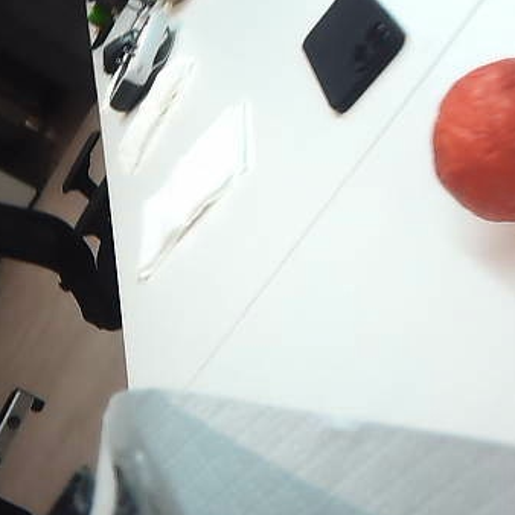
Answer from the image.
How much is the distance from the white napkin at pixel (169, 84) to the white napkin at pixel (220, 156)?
Roughly 37.5 cm in a straight line.
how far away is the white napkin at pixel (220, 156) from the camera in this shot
Close to 74.6 cm.
